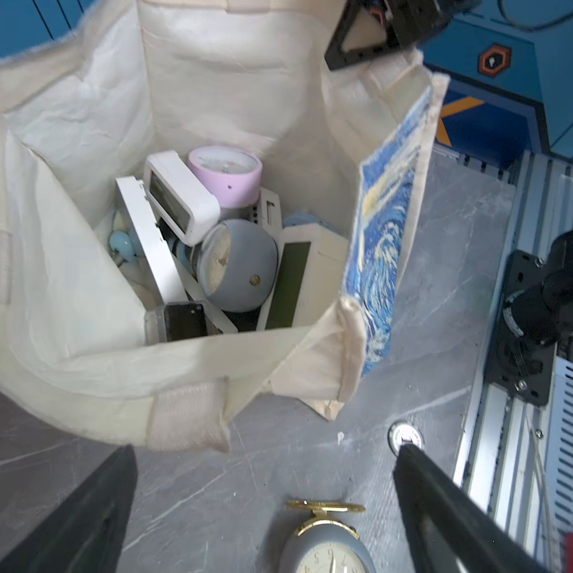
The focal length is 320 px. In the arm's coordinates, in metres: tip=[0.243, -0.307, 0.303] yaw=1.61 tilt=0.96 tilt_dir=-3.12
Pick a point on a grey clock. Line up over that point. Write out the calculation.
Grey clock: pixel (326, 549)
Where the gripper would land: (261, 465)
Gap right in the picture ≈ 0.058 m
Gap up in the picture ≈ -0.061 m
Picture right, in the arm's axes = (cos(yaw), sin(yaw)) = (cos(1.61), sin(1.61)) = (-0.039, 0.999)
Picture up, in the arm's axes = (-sin(yaw), cos(yaw)) = (-0.999, -0.039)
Move = gap right × picture right + gap up × picture up = 0.058 × (-0.039, 0.999) + (-0.061) × (-0.999, -0.039) = (0.059, 0.060) m
New position = tip + move = (0.243, -0.307) + (0.059, 0.060) = (0.302, -0.247) m
Distance to move = √(0.059² + 0.060²) = 0.084 m
Lined up to begin with (within 0.02 m)? 0.084 ≥ 0.02, so no
